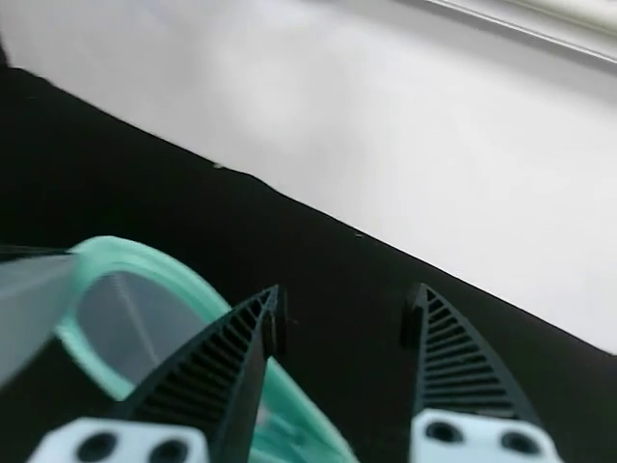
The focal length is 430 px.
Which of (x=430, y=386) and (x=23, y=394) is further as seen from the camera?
(x=23, y=394)

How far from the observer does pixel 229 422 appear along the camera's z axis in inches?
3.36

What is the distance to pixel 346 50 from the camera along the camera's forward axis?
1.026ft

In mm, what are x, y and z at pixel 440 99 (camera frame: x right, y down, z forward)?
(85, -92, 304)

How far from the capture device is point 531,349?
404 millimetres

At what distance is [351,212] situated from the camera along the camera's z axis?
1.440 ft

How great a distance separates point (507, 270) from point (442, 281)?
6.6 centimetres

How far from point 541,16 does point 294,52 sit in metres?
0.18

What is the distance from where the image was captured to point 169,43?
0.41m

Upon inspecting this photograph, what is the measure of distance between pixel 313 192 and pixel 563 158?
0.749 feet

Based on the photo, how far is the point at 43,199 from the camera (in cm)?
43.3

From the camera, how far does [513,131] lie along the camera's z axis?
0.29m

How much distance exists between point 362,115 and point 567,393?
0.989 feet

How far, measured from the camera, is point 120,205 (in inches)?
17.37

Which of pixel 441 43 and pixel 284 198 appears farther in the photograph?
pixel 284 198

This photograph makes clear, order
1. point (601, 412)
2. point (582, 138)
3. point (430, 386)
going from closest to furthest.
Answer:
point (430, 386) → point (582, 138) → point (601, 412)

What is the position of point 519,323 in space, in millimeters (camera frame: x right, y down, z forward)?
(192, 88, 418)

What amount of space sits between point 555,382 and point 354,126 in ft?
0.94

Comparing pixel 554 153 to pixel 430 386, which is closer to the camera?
pixel 430 386

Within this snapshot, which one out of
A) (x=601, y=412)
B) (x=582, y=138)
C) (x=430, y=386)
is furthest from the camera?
(x=601, y=412)

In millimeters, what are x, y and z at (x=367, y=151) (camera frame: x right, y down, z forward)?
(42, -68, 370)

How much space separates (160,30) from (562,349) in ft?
1.58

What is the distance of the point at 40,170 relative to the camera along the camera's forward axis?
456 mm
